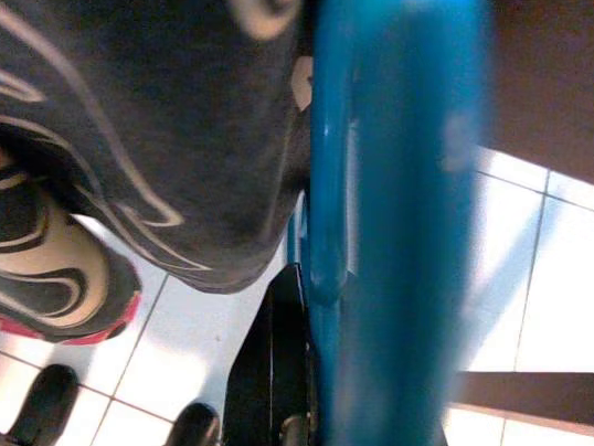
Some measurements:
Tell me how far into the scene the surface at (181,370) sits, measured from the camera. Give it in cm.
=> ~61.2 cm
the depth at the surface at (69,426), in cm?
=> ~57.0 cm
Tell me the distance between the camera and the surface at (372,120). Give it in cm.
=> ~4.9 cm
